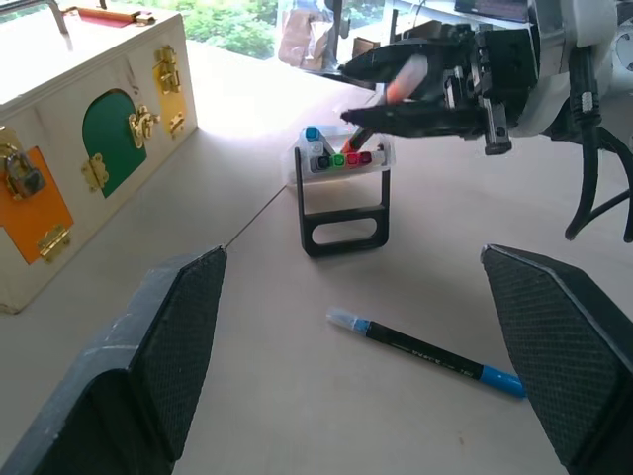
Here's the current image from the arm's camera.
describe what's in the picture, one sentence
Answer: A robot gripper's view of a pale table with a marker lying on it, a small container of colored markers, a wooden box with latched doors, and another robot gripper at the upper right.
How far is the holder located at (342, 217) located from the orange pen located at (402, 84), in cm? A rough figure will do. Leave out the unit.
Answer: 11
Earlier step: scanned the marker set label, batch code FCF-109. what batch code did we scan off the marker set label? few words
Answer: Batch code FCF-109
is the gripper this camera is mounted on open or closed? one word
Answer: Open
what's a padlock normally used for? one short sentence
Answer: It's used to lock something shut so it can't be opened without a key or code.
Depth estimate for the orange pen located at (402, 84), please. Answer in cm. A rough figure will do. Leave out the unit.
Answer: 28
